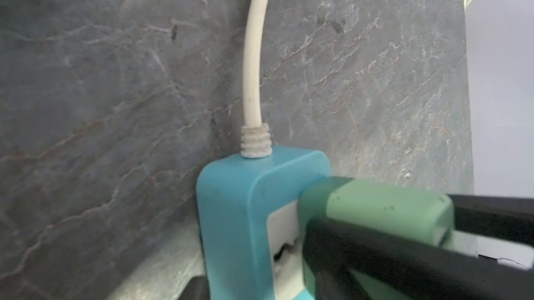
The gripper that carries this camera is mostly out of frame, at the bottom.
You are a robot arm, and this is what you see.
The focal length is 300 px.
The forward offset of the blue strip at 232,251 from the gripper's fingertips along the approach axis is 1.5cm.
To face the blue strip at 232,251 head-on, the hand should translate 0.8cm left and 0.2cm up.
